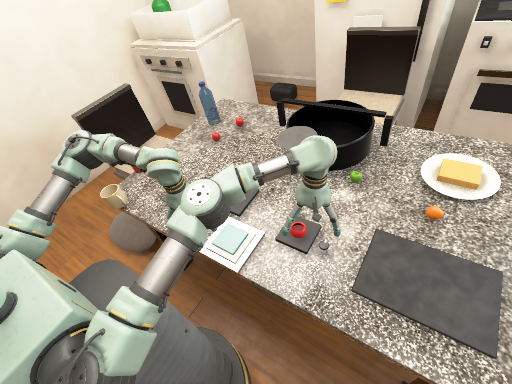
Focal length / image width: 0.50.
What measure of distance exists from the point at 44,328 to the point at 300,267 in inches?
27.33

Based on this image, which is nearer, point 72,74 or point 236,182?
point 236,182

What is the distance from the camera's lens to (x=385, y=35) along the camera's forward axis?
1719 millimetres

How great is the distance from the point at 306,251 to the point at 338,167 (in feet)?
1.48

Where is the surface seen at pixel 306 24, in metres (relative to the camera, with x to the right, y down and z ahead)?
(0.559, -1.855, 2.932)

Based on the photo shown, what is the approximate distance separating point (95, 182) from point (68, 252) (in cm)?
86.4

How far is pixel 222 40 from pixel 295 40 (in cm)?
110.5

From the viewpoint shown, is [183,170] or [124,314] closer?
[124,314]

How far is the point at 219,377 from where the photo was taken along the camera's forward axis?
1.05 metres

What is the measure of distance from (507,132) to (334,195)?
1.75m

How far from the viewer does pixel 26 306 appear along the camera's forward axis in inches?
19.05

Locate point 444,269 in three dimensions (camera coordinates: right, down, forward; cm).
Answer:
(58.0, 23.8, 81.4)

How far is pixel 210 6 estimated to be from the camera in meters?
2.32

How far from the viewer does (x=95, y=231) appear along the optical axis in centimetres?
229.6

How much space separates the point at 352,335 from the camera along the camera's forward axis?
749mm

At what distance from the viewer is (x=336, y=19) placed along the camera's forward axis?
6.527 ft

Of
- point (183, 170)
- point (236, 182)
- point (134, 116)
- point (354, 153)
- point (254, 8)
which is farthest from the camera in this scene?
point (254, 8)

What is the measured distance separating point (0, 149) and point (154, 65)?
1490 millimetres

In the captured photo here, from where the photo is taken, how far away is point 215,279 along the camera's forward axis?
177.9 cm

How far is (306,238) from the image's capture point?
96.9 centimetres

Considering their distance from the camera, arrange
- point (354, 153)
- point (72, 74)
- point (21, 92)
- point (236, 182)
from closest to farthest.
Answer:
point (236, 182), point (354, 153), point (21, 92), point (72, 74)

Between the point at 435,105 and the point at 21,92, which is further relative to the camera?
the point at 435,105

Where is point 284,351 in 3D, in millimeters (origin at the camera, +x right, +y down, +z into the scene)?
(153, 855, 1419)
